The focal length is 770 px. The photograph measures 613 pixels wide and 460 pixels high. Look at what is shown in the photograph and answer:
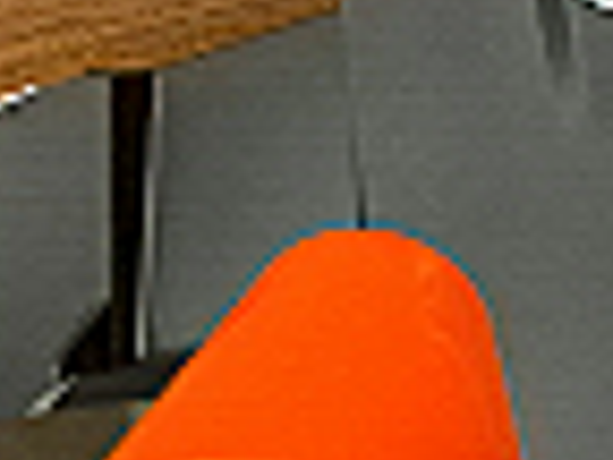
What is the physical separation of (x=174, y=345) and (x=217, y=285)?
50 mm

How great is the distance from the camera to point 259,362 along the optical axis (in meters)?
0.120

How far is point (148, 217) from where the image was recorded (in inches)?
22.83

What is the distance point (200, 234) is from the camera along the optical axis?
21.94 inches

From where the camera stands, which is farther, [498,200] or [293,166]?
[293,166]

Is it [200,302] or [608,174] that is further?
[200,302]

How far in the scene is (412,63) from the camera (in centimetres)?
46.7

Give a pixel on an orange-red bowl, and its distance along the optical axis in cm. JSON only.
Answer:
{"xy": [319, 455], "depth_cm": 9.1}

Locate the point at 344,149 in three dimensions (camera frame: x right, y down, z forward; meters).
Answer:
(0.027, -0.054, 0.517)

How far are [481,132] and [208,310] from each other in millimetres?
222

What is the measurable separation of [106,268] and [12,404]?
0.116m

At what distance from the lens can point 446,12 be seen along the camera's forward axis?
46.4 centimetres

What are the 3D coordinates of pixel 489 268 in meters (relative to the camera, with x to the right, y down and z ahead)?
(0.101, 0.021, 0.416)

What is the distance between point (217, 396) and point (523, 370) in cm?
31.6

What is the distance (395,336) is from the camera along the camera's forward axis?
0.130m

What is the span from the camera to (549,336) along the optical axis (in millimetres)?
393

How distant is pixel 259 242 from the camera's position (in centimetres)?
52.9

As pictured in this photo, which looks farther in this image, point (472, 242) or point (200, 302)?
point (200, 302)
